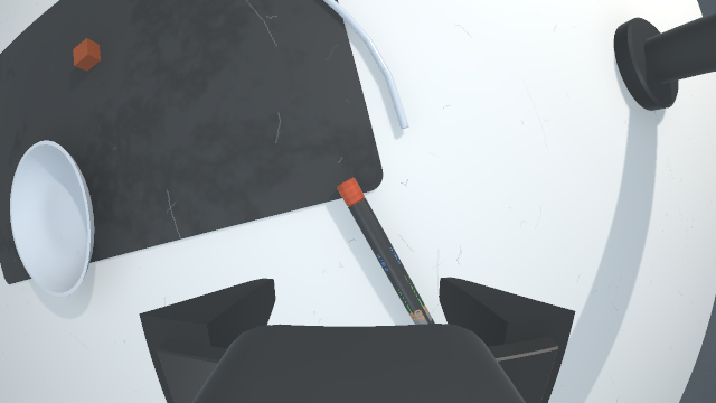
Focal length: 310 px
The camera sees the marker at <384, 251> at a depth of 180 mm.
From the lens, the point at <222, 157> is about 183 mm away.
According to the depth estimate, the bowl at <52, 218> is 173 mm from the camera.
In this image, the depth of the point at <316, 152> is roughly 186 mm.
